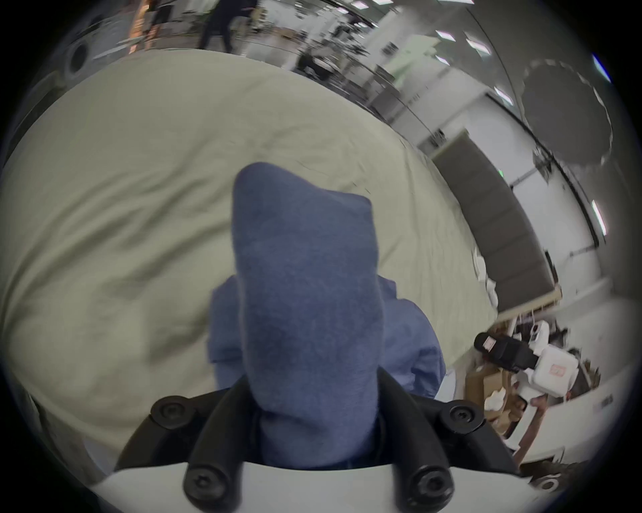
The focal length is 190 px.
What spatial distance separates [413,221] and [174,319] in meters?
0.47

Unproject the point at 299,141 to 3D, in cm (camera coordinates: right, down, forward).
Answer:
(-4.1, -21.9, 31.4)

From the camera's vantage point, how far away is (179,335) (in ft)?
0.39

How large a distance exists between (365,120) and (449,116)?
7.696ft

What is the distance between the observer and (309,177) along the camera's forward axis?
0.916ft

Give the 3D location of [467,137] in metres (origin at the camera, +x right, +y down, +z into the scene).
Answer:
(0.978, -0.806, 0.848)

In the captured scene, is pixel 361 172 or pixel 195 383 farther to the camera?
pixel 361 172

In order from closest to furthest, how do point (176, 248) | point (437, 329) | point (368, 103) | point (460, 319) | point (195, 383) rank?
point (195, 383) → point (176, 248) → point (437, 329) → point (460, 319) → point (368, 103)

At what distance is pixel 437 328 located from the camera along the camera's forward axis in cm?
30.2

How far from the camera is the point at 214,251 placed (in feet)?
0.53

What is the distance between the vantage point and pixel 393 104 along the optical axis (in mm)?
2734

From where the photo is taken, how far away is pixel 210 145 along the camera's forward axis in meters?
0.20

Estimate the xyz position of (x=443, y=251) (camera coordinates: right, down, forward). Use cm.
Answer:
(34.2, -1.5, 46.2)

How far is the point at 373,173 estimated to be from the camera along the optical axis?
41.3 cm

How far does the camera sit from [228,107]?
26.0cm

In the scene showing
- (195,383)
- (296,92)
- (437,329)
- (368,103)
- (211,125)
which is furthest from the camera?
(368,103)

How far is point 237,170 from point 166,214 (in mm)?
107

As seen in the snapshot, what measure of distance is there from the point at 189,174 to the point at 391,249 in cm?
32.0

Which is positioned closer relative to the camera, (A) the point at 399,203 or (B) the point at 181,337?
(B) the point at 181,337

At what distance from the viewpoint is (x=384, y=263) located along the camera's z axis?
28.8 centimetres

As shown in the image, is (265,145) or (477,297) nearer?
(265,145)

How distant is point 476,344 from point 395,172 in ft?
1.64

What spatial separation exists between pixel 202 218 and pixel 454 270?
1.960ft
